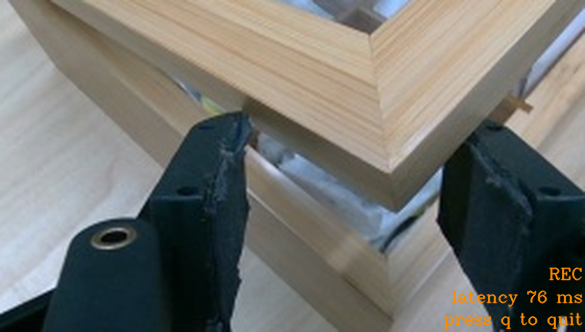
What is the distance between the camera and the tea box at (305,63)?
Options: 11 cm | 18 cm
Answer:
11 cm
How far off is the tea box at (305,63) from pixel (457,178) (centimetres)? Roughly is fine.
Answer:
4 cm
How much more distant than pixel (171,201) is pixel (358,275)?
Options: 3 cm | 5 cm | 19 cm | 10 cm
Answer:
5 cm
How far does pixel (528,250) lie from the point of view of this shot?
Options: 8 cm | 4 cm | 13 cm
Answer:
8 cm
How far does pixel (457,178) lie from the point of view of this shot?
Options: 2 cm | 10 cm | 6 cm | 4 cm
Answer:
10 cm
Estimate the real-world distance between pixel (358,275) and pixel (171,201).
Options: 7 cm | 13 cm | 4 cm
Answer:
7 cm
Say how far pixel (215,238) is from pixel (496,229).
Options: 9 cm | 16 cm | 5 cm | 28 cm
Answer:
5 cm
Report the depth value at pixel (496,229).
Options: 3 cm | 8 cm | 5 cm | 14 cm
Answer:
8 cm
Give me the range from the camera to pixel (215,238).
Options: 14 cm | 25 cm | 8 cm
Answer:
8 cm
